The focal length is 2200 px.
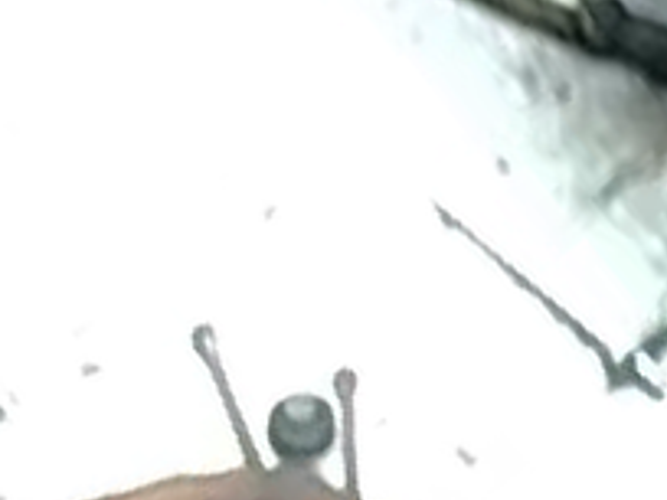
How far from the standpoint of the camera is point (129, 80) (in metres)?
0.833

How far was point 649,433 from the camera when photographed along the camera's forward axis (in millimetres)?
737

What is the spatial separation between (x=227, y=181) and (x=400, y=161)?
0.210ft

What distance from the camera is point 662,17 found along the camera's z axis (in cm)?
84.3

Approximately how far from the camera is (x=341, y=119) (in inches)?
32.41

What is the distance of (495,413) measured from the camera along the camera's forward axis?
744 mm

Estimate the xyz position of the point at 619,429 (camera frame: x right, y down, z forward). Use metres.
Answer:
(0.096, 0.060, 0.738)

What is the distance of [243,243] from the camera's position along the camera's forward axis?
31.18 inches

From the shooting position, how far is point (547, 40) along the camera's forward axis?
2.756ft

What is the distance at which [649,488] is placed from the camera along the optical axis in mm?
727

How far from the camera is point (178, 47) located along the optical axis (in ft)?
2.768

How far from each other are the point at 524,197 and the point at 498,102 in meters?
0.045

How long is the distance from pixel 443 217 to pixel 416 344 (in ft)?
0.179

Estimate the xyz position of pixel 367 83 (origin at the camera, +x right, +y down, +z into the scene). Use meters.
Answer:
(0.013, -0.063, 0.832)

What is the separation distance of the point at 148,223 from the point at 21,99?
3.09 inches

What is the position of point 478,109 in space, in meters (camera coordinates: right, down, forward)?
(0.054, -0.053, 0.822)
